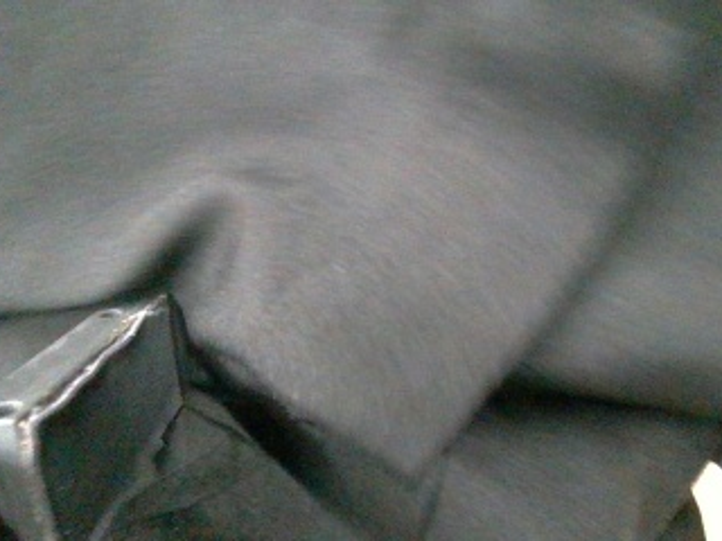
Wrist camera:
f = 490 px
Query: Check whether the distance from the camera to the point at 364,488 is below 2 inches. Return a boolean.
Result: false
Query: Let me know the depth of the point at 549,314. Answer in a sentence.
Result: The depth is 3.2 inches.
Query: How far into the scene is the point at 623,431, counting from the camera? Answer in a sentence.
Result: It's 3.1 inches away.
